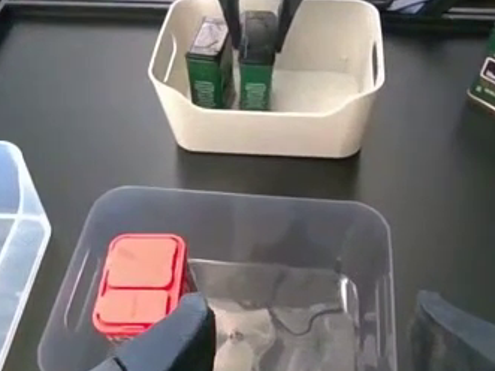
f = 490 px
### Suppose a camera move to centre the red spice tin at pixel (147, 283) is too small. Which side of centre will the red spice tin at pixel (147, 283) still be on, right or left?
left

### To lose sight of the red spice tin at pixel (147, 283) as quickly as possible by panning, which way should the camera go, right or left?
right

